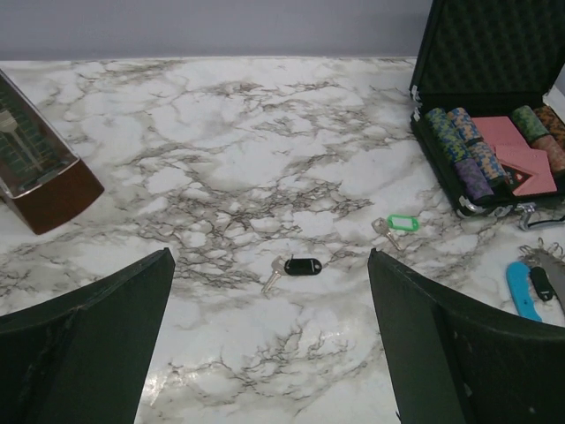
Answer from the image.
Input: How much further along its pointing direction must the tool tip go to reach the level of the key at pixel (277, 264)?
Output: I'd say 151 millimeters.
